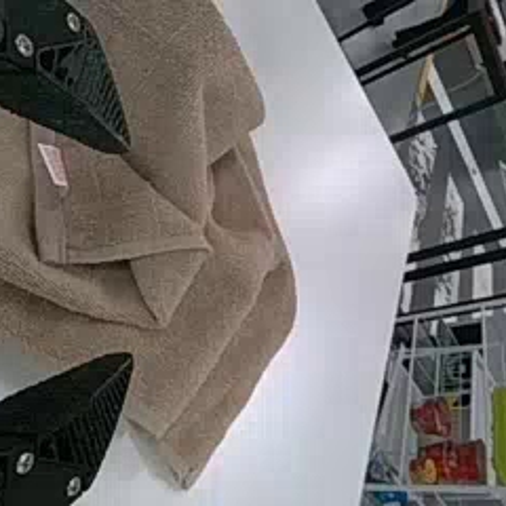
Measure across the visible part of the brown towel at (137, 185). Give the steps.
Actual size ~ 23.1 cm
Endpoints: (26, 348), (235, 44)
Size in pixels = sqrt((235 - 26)**2 + (348 - 44)**2) = 369 px
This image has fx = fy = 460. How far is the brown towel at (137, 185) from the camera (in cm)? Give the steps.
Distance = focal length * actual size / size in pixels = 460 * 23.1 / 369 = 28.8 cm
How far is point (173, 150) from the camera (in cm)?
29.7
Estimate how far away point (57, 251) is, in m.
0.260
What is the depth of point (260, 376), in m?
0.380
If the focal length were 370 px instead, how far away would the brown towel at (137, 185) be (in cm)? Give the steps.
Distance = focal length * actual size / size in pixels = 370 * 23.1 / 369 = 23.2 cm
